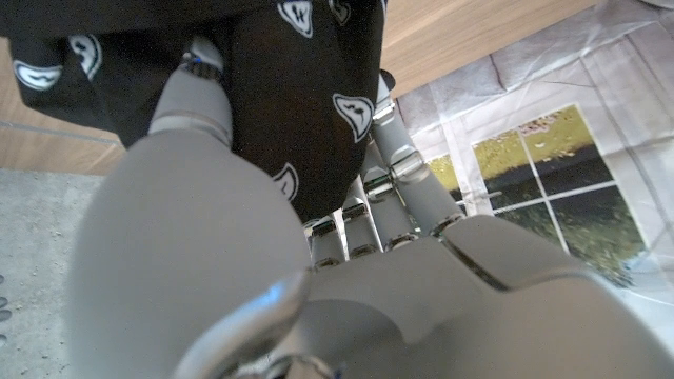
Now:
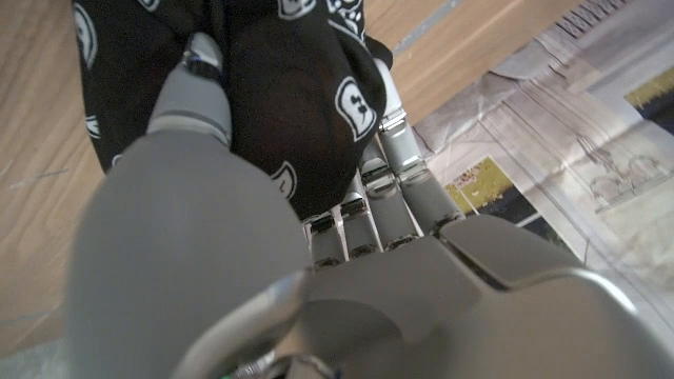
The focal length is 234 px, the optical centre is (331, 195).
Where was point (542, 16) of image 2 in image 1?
out of view
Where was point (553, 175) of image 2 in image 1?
[656, 140]
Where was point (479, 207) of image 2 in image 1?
[539, 162]
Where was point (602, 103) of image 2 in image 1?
out of view
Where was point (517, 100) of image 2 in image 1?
[648, 36]
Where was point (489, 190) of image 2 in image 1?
[559, 144]
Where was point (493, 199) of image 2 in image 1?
[560, 155]
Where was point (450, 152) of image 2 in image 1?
[526, 92]
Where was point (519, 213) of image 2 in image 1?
[587, 178]
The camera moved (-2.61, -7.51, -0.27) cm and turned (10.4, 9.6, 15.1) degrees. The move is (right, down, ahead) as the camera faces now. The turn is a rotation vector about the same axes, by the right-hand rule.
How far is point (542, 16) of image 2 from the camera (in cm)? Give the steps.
Same point in image 1: out of view, so can't triangulate
Depth ≈ 40.3 cm
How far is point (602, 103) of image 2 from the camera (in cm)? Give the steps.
Same point in image 1: out of view, so can't triangulate
Depth ≈ 38.6 cm
